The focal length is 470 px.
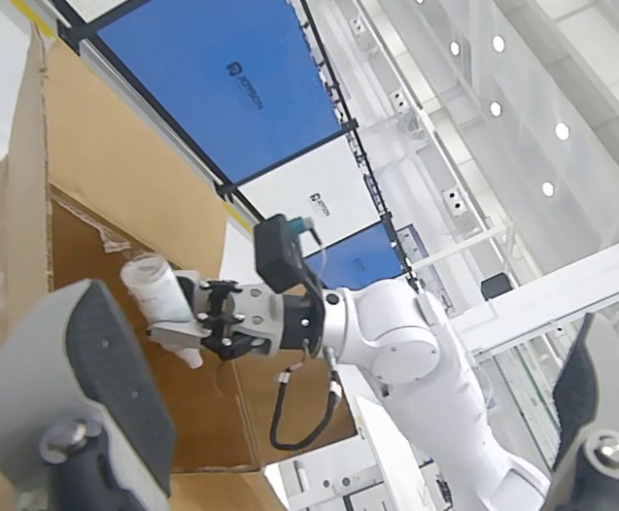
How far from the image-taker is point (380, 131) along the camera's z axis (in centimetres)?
701.8

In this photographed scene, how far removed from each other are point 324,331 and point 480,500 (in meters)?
0.28

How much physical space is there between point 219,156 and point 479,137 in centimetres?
529.2

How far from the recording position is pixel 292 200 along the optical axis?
3975 millimetres

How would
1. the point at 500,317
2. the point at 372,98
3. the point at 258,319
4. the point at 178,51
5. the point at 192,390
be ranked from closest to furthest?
the point at 258,319, the point at 192,390, the point at 178,51, the point at 500,317, the point at 372,98

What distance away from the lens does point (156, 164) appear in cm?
52.3

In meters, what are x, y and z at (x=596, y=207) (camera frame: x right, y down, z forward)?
(3.716, -0.638, 5.782)

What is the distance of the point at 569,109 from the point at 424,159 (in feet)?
6.79

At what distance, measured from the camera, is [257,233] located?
0.42 meters

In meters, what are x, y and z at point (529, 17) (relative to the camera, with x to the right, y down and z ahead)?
(2.841, -3.115, 5.980)

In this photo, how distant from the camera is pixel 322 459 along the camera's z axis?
2.33m

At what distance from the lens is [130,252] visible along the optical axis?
1.591 feet

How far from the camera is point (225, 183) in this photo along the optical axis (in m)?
3.59

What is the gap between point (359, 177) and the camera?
3940mm

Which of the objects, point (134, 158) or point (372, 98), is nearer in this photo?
point (134, 158)

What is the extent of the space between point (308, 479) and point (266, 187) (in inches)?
88.35

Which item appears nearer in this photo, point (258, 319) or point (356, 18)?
point (258, 319)

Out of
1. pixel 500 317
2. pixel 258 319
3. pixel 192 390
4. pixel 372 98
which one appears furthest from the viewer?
pixel 372 98

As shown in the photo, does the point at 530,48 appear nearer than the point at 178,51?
No

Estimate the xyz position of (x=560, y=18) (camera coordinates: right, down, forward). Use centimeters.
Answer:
(298.8, -285.1, 546.2)

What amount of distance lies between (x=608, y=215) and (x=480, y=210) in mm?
1807

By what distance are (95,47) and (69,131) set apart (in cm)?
246.0

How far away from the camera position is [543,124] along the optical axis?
6251mm
